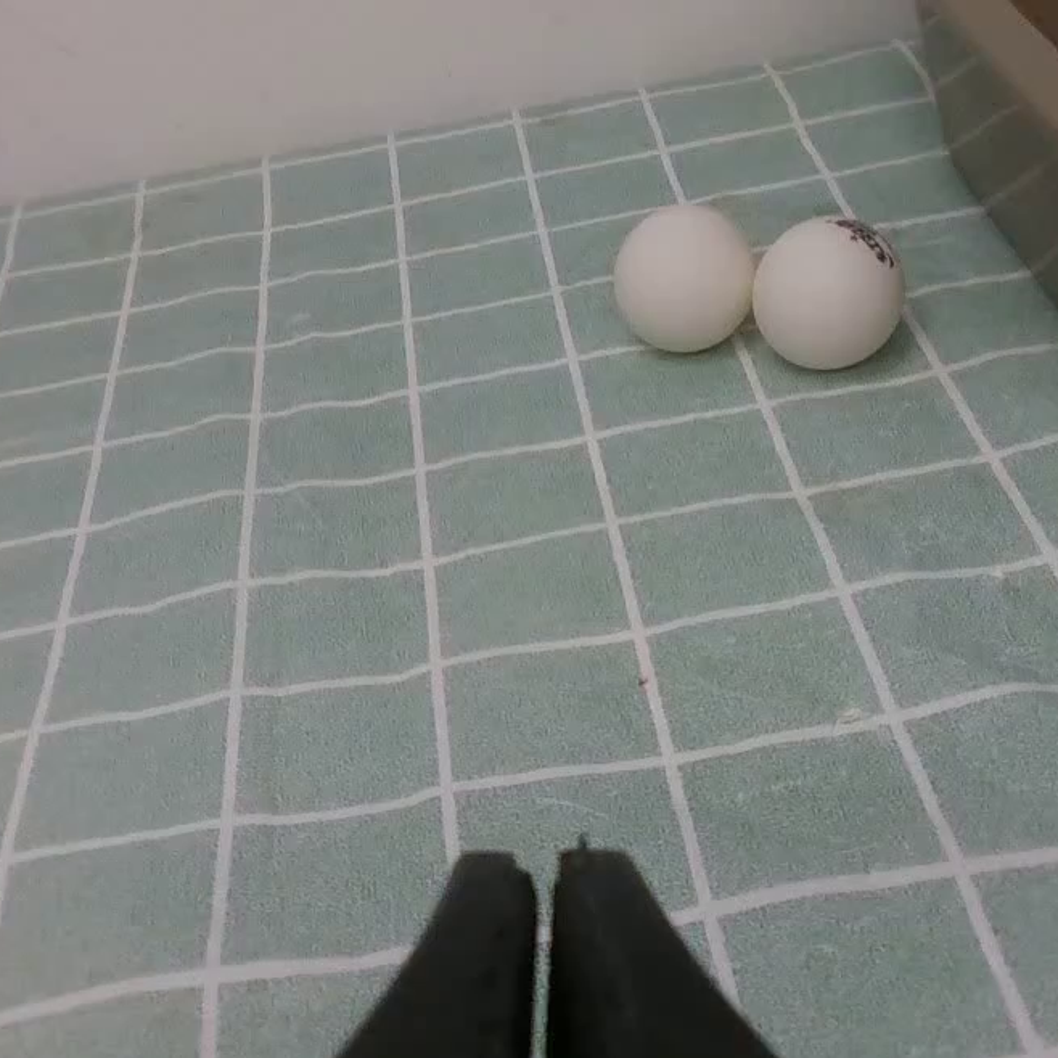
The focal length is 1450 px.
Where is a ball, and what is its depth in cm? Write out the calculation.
Position in the image: (828, 283)
Opposite edges: (828, 219), (828, 369)
Size in the image = 369 - 219 = 150 px
Real size ≈ 3.9 cm
Depth = focal length * real size / size in the image = 1450 * 3.9 / 150 = 37.7 cm
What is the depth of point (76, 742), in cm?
33.3
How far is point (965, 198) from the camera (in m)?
0.458
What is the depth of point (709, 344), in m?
0.414
